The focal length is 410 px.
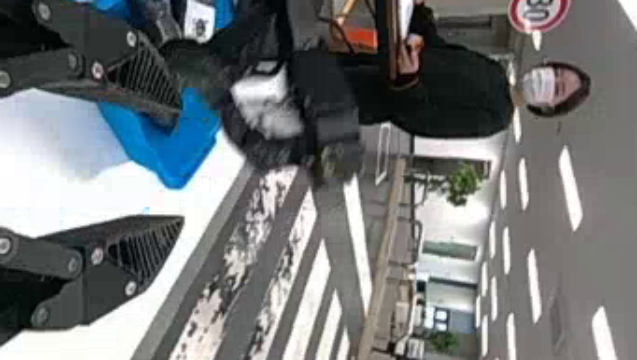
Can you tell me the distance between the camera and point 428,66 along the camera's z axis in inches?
60.07

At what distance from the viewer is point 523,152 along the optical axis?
7755mm

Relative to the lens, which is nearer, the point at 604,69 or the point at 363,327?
the point at 604,69

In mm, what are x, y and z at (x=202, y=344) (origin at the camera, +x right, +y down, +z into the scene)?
(-611, 863, 2160)

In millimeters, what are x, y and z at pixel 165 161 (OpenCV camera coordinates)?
(-206, -26, 540)

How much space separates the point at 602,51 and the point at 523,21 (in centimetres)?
125.7

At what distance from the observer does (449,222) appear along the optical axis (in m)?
10.32

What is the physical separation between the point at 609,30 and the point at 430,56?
3745mm

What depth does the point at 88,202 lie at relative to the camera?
47.2 cm

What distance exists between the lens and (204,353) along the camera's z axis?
2.18 meters

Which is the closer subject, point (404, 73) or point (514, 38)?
point (404, 73)

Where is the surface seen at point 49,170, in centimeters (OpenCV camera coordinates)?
(-28.4, -1.0, 42.1)

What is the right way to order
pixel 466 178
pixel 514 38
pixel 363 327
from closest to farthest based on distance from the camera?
pixel 363 327, pixel 514 38, pixel 466 178

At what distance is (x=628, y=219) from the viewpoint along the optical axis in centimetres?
369.6

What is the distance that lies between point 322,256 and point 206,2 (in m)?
3.68

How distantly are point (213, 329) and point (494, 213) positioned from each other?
9022mm

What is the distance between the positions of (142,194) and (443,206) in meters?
10.11

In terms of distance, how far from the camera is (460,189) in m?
9.00

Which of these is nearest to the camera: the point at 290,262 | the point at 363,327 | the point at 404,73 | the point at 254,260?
the point at 404,73

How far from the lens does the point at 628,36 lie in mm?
3698

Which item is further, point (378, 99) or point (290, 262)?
point (290, 262)

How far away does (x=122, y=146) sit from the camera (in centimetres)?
50.6

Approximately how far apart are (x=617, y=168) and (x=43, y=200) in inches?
186.34
